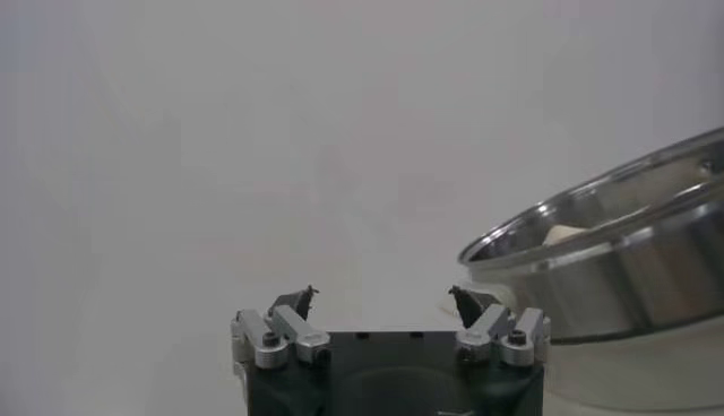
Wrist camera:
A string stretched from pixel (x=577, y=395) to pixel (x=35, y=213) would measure 31.6 inches.
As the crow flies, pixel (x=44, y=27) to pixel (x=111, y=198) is 12.2 inches.
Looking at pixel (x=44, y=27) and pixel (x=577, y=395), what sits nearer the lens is pixel (x=577, y=395).
